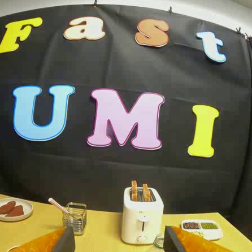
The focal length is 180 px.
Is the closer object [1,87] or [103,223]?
[103,223]

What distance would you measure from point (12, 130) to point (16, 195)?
39.5 centimetres

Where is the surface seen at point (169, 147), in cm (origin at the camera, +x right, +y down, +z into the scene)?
(20.4, 11.2, 83.7)

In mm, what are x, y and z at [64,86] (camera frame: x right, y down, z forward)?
(-293, -225, 843)

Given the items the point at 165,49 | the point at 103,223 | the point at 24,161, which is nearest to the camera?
the point at 103,223

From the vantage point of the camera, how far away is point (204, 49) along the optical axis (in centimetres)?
91.9

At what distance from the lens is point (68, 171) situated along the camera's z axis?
796 mm

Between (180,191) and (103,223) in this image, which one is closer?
(103,223)

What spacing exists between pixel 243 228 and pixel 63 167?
106.8cm

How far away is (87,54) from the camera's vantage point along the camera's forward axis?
87.0cm

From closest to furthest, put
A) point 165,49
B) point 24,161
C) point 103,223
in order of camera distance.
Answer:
point 103,223 < point 24,161 < point 165,49

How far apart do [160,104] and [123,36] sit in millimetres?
476

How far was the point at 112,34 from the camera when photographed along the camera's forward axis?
2.919ft

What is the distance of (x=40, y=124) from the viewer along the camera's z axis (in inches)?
32.07

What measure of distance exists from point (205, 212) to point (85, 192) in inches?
25.21

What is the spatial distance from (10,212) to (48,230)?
203 millimetres

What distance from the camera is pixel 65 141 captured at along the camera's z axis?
81.2 centimetres

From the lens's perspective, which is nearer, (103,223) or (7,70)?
(103,223)

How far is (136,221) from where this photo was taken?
456mm

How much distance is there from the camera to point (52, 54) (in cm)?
86.1

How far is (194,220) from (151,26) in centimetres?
113.7

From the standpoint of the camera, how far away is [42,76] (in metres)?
0.84

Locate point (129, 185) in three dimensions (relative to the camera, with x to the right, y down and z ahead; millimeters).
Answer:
(15, 310, 802)
